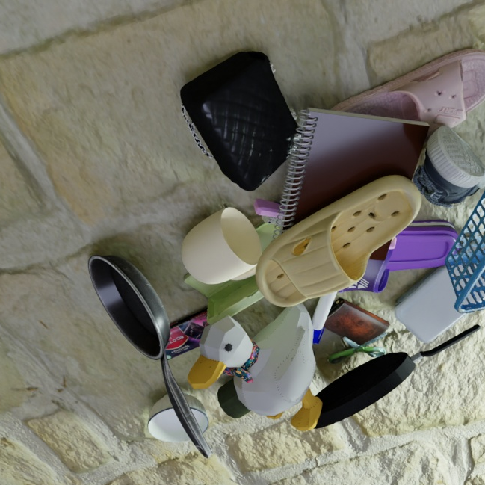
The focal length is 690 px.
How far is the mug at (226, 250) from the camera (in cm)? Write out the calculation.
Opposite edges: (181, 248), (262, 248)
Physical span across the view: about 12.3 cm
Span in pixels = 262 - 181 = 81 px
Distance = focal length * physical span / span in pixels = 690 * 12.3 / 81 = 104.8 cm
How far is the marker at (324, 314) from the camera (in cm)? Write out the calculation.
Opposite edges: (333, 292), (314, 343)
Physical span across the view: about 9.6 cm
Span in pixels = sqrt((333 - 314)^2 + (343 - 292)^2) = 54 px
Distance = focal length * physical span / span in pixels = 690 * 9.6 / 54 = 122.7 cm
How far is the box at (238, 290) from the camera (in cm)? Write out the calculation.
Opposite edges: (186, 284), (275, 225)
Physical span across the view: about 17.0 cm
Span in pixels = sqrt((275 - 186)^2 + (284 - 225)^2) = 107 px
Distance = focal length * physical span / span in pixels = 690 * 17.0 / 107 = 109.6 cm
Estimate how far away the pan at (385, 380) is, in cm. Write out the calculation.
Opposite edges: (318, 419), (480, 326)
Physical span across the view: about 33.6 cm
Span in pixels = sqrt((480 - 318)^2 + (419 - 326)^2) = 187 px
Distance = focal length * physical span / span in pixels = 690 * 33.6 / 187 = 124.0 cm
